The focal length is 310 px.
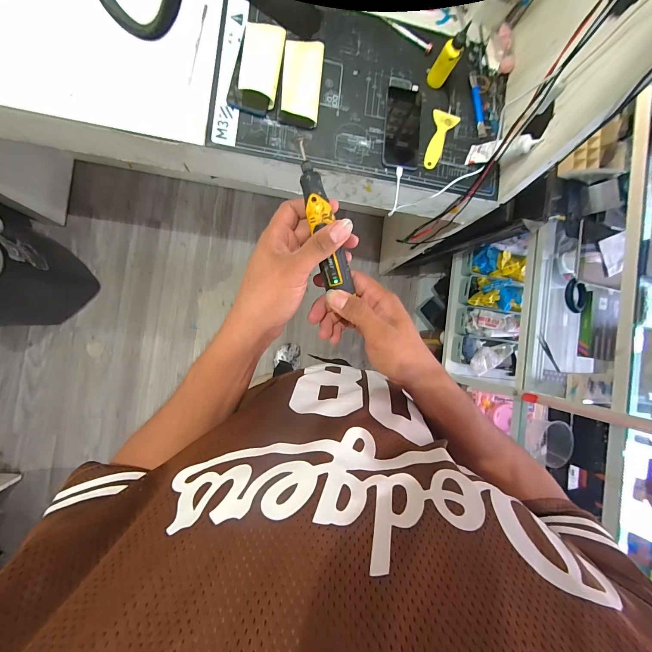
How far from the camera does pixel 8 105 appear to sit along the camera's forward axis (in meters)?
0.515

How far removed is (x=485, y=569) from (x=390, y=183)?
2.048ft

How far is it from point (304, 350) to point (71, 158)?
45.53 inches

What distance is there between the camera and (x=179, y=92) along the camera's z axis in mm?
556

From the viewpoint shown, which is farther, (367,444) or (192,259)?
(192,259)

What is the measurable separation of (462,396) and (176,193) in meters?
1.359

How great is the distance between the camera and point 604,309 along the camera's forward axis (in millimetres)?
894

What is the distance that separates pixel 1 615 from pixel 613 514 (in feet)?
2.886

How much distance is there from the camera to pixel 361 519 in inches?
6.80

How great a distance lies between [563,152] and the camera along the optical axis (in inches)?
20.13

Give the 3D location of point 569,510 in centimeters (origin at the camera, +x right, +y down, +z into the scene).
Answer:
(24.2, 18.3, 31.1)

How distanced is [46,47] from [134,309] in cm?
90.9

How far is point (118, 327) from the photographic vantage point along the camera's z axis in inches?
49.87

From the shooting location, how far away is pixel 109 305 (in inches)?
49.52

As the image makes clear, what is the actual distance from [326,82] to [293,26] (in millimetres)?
118

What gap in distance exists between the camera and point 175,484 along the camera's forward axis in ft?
0.685

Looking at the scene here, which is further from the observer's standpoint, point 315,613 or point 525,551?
point 525,551

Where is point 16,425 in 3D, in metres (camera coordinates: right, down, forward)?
(-1.174, 0.376, 1.183)

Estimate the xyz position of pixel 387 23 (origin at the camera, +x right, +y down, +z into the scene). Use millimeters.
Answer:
(122, -597, 617)

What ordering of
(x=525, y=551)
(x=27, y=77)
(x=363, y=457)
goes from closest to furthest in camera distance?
(x=525, y=551)
(x=363, y=457)
(x=27, y=77)

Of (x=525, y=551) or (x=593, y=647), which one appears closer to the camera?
(x=593, y=647)

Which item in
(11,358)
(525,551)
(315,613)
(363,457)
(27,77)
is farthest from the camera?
(11,358)

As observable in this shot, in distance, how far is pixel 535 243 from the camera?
0.848 meters
